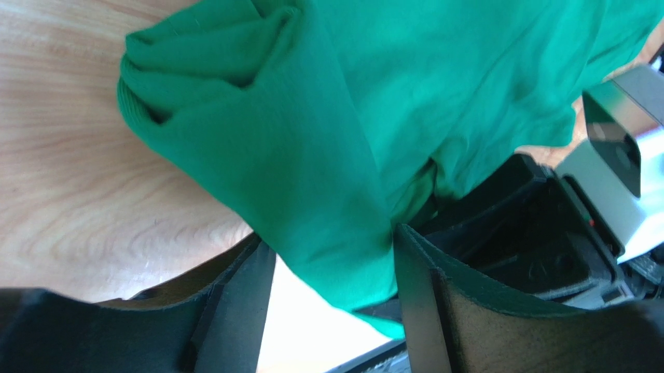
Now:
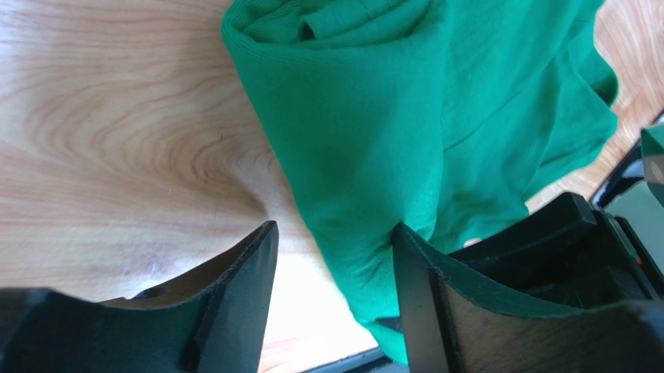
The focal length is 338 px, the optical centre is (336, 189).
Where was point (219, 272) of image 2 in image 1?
on the gripper
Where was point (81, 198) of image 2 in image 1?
hidden
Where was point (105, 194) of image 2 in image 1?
hidden
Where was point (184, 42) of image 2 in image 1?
[102, 152]
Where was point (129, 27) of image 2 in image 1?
[42, 151]
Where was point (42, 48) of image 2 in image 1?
out of view
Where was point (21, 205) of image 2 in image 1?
out of view
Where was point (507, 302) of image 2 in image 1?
on the gripper
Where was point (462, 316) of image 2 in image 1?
on the gripper
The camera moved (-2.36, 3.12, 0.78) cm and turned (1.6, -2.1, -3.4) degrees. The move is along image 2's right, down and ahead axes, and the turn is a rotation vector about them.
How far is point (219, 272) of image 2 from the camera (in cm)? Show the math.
Match in image 1: it moves with the camera, so can't triangulate
Depth ≈ 8.8 cm
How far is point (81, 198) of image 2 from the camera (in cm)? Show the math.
Match in image 1: hidden, so can't triangulate
Depth ≈ 10.6 cm
